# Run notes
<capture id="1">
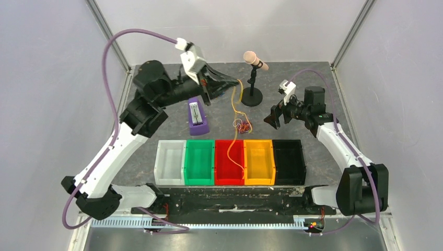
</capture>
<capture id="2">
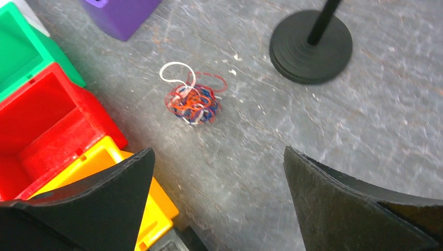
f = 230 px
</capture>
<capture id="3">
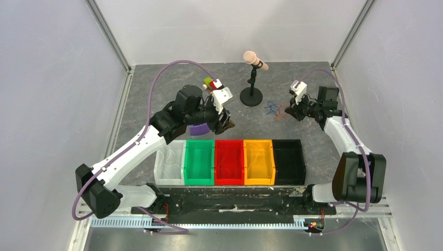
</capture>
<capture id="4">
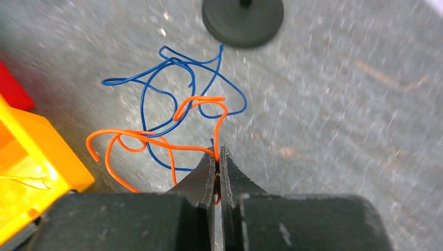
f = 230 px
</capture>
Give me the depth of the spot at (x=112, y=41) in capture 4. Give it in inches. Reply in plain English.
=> The spot at (x=112, y=41) in capture 4 appears at a camera distance of 11.8 inches.
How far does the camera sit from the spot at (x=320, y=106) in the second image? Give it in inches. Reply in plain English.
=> Looking through the camera, the spot at (x=320, y=106) in the second image is about 12.2 inches away.
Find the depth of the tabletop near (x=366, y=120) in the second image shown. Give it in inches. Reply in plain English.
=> The distance from the camera to the tabletop near (x=366, y=120) in the second image shown is 11.8 inches.
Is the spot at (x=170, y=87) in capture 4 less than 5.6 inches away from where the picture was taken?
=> no
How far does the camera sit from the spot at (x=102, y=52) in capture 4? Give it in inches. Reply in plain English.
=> In camera coordinates, the spot at (x=102, y=52) in capture 4 has a depth of 11.6 inches.
